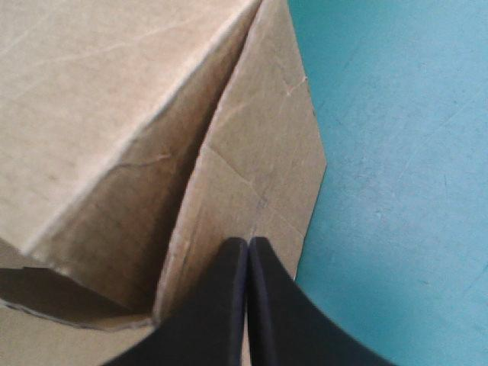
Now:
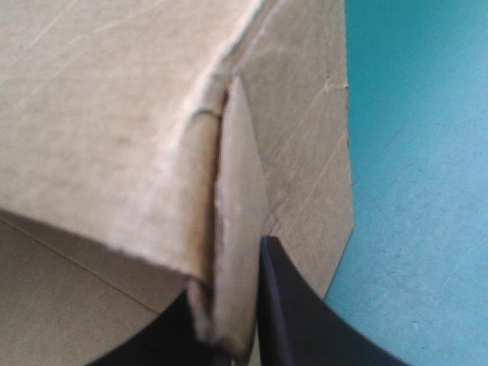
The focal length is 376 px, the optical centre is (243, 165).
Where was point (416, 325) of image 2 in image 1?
[379, 214]
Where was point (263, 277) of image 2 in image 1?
on the gripper
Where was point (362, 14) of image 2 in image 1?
out of view
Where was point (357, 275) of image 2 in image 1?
[330, 184]
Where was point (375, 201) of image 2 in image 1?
[339, 120]
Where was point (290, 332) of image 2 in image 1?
on the gripper
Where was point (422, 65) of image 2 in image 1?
out of view
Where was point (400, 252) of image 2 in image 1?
[363, 160]
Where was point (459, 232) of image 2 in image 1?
[408, 136]
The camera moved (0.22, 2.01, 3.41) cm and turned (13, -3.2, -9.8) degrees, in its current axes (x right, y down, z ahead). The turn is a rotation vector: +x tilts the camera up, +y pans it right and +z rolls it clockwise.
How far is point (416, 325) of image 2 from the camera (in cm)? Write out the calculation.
Same point in image 1: (379, 214)
Lens distortion: small
Without the rotation = (379, 214) rotated by (-13, 3.2, 9.8) degrees = (394, 334)
Parallax in x = 394 - 416 = -22 px
Pixels from centre = 394 - 243 = 151 px
Depth = (focal length * move right - pixels from centre * move ahead) / parallax = (376 * 0.22 - 151 * 3.41) / (-22) = (82.72 - 514.91) / (-22) = -432.19 / (-22) = 19.6 cm
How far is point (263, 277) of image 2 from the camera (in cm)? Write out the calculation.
Same point in image 1: it moves with the camera, so can't triangulate
Depth: about 9.5 cm
